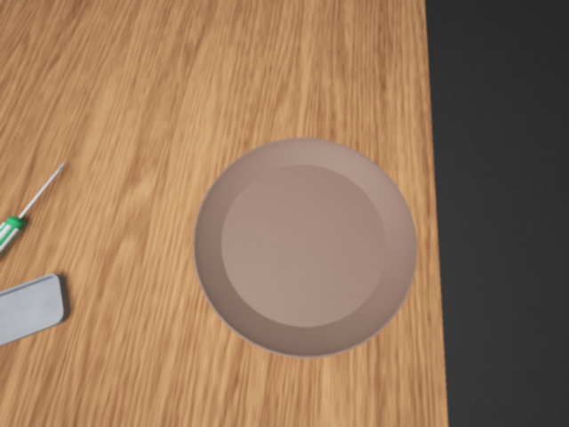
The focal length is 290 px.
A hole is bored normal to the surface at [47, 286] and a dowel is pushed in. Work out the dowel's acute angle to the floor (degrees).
89 deg
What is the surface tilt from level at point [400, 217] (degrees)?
36 deg
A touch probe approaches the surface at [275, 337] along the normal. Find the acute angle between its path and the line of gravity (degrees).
34 deg
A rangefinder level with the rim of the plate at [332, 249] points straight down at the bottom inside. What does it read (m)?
0.018 m
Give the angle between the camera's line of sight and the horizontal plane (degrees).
72 deg
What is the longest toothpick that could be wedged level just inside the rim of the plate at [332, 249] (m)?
0.236 m
